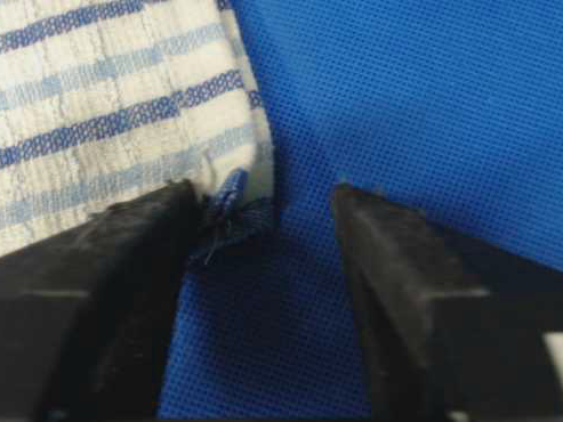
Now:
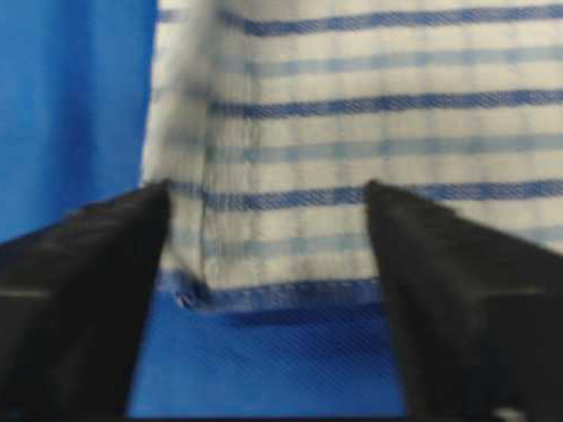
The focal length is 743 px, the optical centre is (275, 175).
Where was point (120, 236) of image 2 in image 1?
on the gripper
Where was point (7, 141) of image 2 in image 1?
out of view
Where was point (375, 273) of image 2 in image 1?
on the gripper
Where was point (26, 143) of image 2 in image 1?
out of view
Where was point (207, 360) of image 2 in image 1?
out of view
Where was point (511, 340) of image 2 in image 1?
on the gripper
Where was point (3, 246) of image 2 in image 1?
on the gripper
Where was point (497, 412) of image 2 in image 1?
on the gripper
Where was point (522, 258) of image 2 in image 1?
on the gripper
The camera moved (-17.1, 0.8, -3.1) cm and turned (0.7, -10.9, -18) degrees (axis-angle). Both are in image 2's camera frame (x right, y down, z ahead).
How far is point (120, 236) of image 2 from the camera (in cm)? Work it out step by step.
Same point in image 1: it moves with the camera, so can't triangulate
Estimated depth ≈ 11.9 cm
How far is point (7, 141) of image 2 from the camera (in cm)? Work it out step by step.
Same point in image 1: out of view, so can't triangulate
Estimated depth ≈ 23.6 cm
